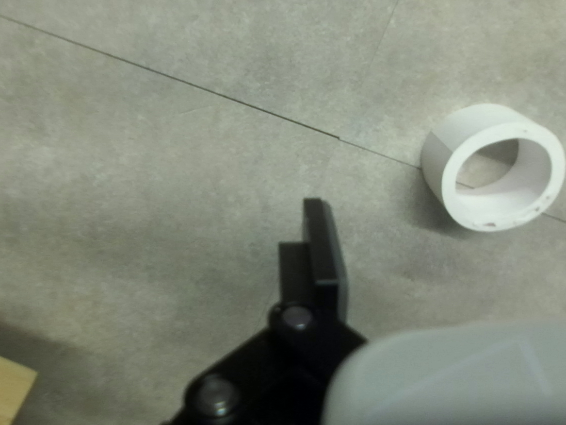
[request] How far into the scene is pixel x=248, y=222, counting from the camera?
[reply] 32.7 centimetres.
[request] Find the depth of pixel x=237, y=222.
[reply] 32.6 centimetres.
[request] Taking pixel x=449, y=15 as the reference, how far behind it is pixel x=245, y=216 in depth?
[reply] 4.8 centimetres.
